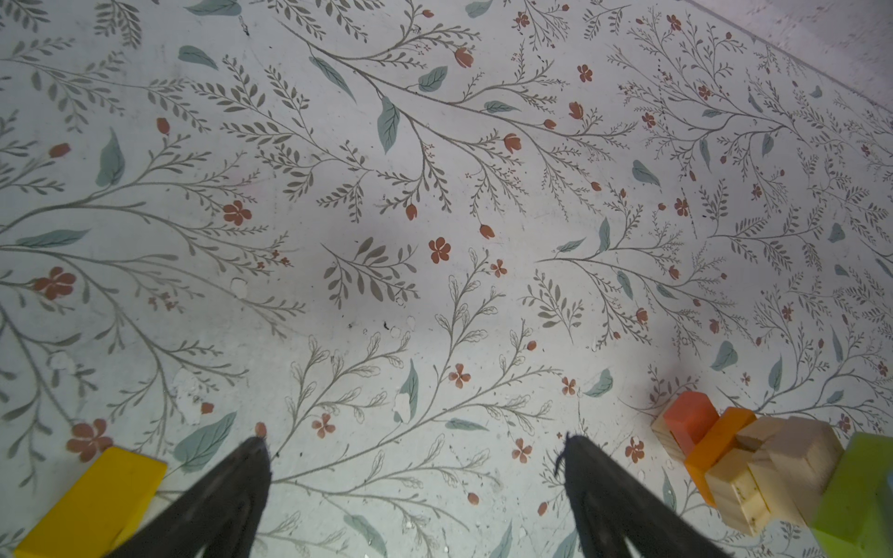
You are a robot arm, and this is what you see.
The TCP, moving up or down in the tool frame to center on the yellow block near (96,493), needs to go 5.8 cm down.
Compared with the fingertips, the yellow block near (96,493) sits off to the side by 14.5 cm to the left.
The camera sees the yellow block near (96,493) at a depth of 14.1 cm.
